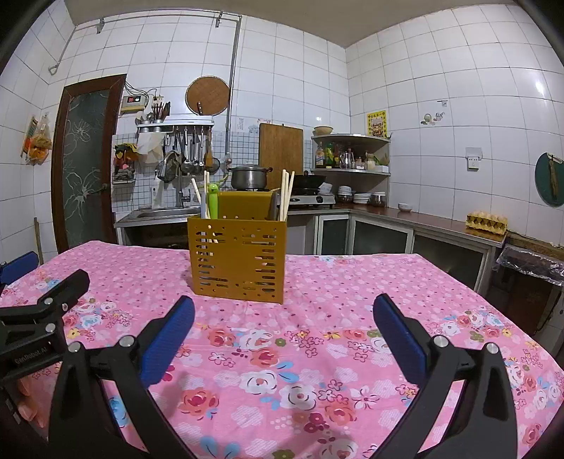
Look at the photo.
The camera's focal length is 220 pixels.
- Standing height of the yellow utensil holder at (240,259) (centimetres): 11.9
